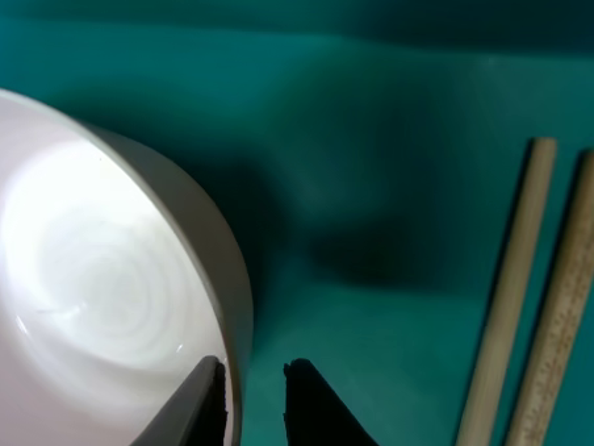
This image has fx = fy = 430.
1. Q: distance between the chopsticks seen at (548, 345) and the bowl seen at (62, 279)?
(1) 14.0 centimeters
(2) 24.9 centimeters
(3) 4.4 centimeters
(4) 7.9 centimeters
1
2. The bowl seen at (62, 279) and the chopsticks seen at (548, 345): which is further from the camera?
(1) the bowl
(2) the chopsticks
1
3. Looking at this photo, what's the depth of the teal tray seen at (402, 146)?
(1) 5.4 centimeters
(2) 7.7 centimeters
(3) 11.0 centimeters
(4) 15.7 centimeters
3
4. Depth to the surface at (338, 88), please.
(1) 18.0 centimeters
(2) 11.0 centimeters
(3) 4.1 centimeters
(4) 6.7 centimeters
2
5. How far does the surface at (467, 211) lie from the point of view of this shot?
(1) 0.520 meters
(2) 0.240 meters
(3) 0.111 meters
3
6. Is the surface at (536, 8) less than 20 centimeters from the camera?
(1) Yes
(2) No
1
